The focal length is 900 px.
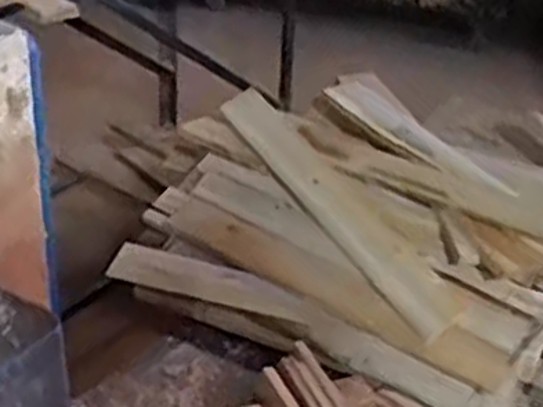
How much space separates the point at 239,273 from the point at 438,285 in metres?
0.254

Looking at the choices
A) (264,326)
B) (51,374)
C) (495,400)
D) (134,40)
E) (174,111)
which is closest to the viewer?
(51,374)

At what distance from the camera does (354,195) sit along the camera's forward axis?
47.08 inches

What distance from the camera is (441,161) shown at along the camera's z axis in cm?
120.9

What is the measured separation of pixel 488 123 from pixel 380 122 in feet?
1.320

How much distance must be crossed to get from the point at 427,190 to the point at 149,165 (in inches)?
46.43

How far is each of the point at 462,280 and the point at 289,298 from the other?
214mm

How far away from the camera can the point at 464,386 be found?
3.332ft

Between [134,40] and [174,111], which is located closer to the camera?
[134,40]

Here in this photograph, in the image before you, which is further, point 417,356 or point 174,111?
point 174,111

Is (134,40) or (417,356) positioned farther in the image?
(134,40)

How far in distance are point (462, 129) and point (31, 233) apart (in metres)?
0.973

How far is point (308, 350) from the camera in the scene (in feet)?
3.402

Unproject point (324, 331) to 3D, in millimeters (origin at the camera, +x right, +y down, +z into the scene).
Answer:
(64, 156, 1095)

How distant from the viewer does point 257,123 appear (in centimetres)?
128.5

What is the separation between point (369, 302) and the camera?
42.79 inches

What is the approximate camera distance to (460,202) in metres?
1.141

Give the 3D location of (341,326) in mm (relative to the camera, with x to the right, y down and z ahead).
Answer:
(86, 149, 1089)

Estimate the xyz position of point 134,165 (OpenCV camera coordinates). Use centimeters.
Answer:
(-34.1, -9.5, 225.6)

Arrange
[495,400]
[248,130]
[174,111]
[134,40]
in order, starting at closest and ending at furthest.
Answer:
[495,400], [248,130], [134,40], [174,111]

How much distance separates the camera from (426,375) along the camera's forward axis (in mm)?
1033

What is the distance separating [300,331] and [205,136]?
36.2 centimetres

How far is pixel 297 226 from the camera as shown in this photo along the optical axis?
3.907 ft
